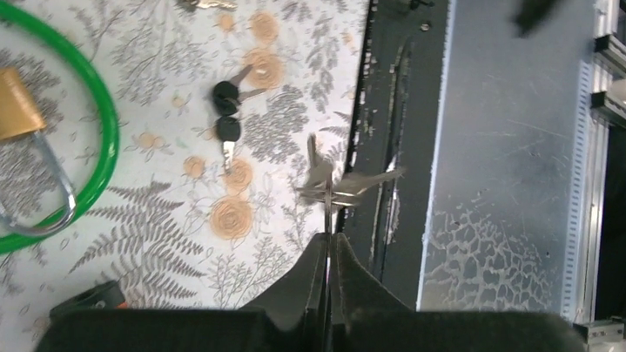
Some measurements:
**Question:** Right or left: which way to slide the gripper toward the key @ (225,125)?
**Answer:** left

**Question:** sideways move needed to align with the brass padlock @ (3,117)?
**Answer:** 22.2 centimeters left

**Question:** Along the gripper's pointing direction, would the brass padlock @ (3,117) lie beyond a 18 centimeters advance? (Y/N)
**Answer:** N

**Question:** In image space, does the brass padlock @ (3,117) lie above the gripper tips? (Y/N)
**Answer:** Y

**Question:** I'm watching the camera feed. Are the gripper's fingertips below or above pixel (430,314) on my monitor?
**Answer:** above

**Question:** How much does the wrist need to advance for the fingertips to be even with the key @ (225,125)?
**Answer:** about 18.2 centimeters

